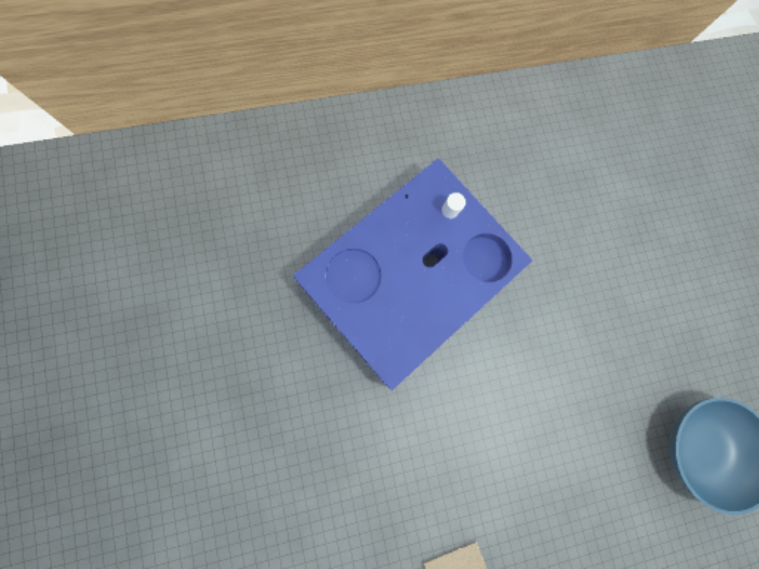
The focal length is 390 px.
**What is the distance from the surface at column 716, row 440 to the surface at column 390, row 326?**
Roughly 35.6 cm.

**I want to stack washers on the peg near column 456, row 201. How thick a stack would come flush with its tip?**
Roughly 2.2 cm.

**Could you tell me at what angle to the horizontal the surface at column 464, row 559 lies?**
Roughly 28 degrees.

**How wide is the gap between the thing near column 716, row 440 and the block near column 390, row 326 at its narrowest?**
Roughly 20.6 cm.

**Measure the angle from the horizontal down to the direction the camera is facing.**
Roughly 79 degrees.

